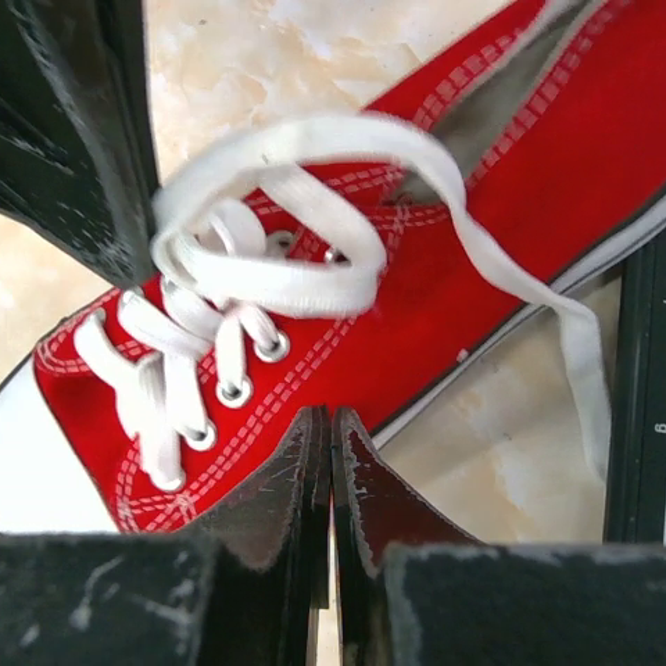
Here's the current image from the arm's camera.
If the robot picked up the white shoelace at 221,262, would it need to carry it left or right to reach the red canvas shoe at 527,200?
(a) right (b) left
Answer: a
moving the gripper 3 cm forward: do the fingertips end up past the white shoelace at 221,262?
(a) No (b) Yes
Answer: b
